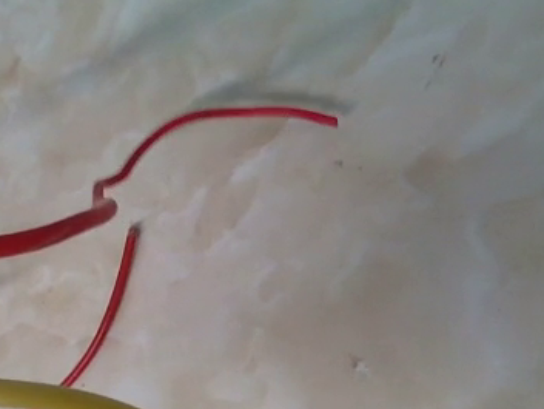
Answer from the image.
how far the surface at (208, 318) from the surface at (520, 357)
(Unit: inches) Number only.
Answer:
3.5
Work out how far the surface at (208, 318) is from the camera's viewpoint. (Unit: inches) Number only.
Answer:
7.5
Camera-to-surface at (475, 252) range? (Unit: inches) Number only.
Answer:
6.6
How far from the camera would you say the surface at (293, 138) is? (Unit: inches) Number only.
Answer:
7.6
